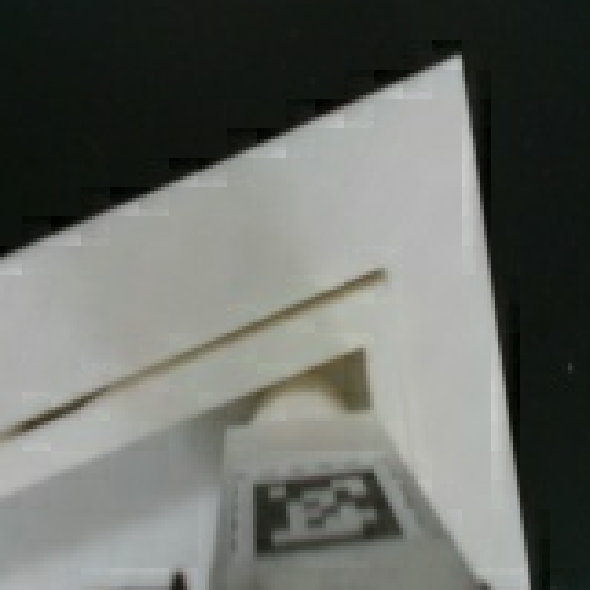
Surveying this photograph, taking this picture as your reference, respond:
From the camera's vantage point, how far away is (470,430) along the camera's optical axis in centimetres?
12.1

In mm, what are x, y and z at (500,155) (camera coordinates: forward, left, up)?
(148, -52, 20)

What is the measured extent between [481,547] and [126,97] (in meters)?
0.106

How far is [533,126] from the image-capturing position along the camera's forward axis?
0.147 m

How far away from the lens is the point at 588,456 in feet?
0.489

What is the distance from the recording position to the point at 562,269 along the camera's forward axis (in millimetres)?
148

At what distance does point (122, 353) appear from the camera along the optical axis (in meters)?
0.125

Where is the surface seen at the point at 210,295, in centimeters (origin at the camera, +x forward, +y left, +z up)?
(12.4, 1.8, 0.0)

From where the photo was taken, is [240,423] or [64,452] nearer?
[64,452]

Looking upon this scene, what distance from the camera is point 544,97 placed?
0.147 metres

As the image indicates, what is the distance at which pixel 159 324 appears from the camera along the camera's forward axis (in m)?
0.125

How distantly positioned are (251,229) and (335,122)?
0.022 m

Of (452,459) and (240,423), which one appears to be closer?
(452,459)

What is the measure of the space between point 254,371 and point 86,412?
3.7cm

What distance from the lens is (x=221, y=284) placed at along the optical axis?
0.124m

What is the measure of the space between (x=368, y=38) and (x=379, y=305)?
4.6cm

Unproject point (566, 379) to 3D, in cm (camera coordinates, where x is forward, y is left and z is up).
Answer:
(14.9, -6.9, -1.2)

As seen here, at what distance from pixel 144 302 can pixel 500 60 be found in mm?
93

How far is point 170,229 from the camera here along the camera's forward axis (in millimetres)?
124

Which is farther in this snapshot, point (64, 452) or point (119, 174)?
point (119, 174)

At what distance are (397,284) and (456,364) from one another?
0.61 inches
